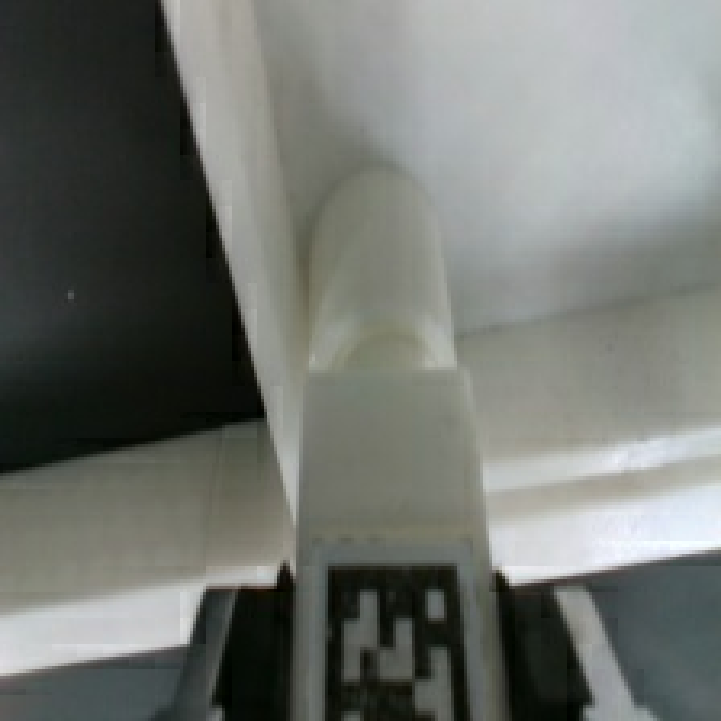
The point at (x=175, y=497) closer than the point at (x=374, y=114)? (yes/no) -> No.
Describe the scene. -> A close-up shows a pale, square-sided piece with a patterned tag, held between dark gripper fingers. Beyond it, a white cylindrical part sits in the corner of a white structure. Dark areas are visible to the left and at the bottom right.
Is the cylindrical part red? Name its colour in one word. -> White
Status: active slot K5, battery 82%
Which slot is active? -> The active slot is K5.
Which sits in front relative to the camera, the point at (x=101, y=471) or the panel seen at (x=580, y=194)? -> The panel seen at (x=580, y=194).
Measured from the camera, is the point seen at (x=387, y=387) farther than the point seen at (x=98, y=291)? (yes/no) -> No.
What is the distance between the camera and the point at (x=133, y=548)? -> Approx. 15 centimetres.
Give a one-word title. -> Assembly
